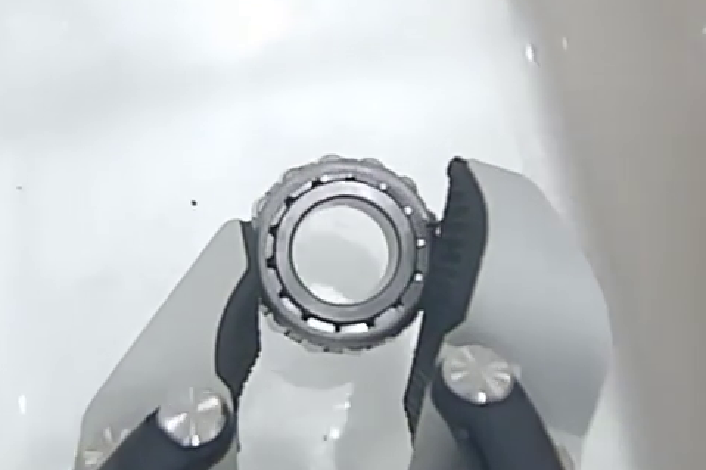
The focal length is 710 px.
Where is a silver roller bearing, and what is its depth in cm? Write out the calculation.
Location: (388, 292)
Edge pixels: (341, 158), (341, 351)
Span in the image = 351 − 158 = 193 px
Actual span ≈ 3.4 cm
Distance from the camera = focal length × actual span / span in the image = 710 × 3.4 / 193 = 12.5 cm
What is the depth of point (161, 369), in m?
0.10
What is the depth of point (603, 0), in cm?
15.4
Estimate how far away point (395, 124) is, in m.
0.18
